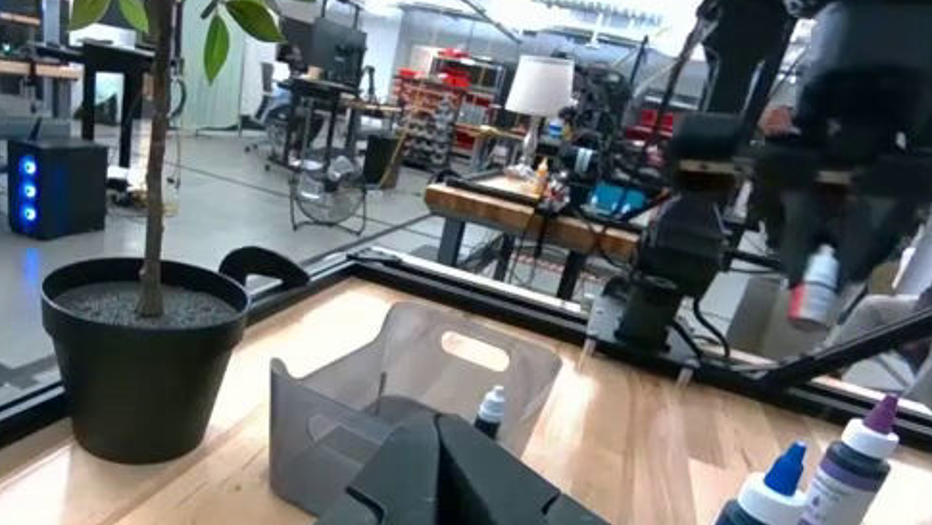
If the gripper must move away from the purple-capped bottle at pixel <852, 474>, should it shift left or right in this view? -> Left.
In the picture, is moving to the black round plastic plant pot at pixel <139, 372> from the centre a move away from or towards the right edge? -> Away from.
